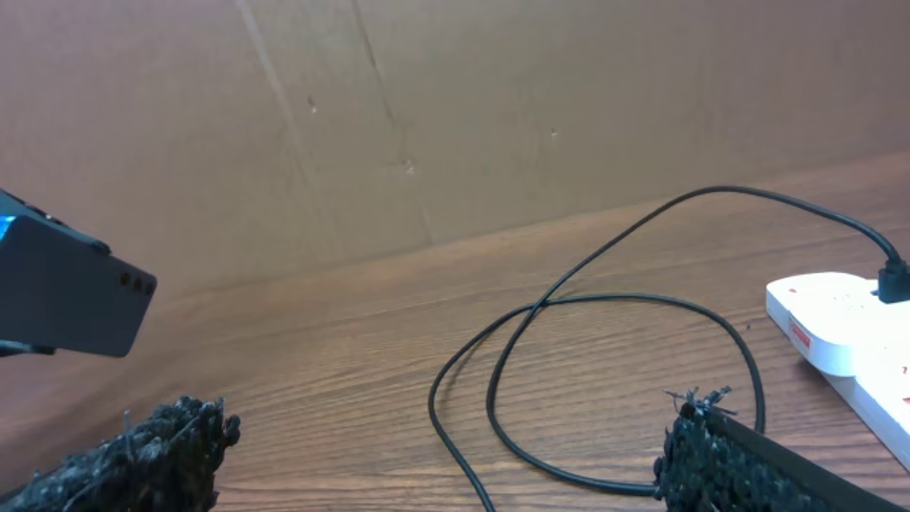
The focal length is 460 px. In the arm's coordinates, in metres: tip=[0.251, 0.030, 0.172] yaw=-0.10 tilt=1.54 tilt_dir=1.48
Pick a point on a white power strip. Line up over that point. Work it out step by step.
White power strip: at (845, 329)
Going straight down, the gripper lands: below the picture
Gap right in the picture ≈ 0.194 m
Gap up in the picture ≈ 0.149 m
Picture right, in the arm's axes = (cos(yaw), sin(yaw)) = (cos(-0.10), sin(-0.10)) = (0.995, -0.100)
Picture up, in the arm's axes = (-sin(yaw), cos(yaw)) = (0.100, 0.995)
Move = gap right × picture right + gap up × picture up = 0.194 × (0.995, -0.100) + 0.149 × (0.100, 0.995) = (0.208, 0.129) m
Target = tip + move = (0.251, 0.030) + (0.208, 0.129) = (0.459, 0.159) m
Length of the move = √(0.208² + 0.129²) = 0.245 m
Lined up to begin with (within 0.02 m)? 0.245 ≥ 0.02, so no
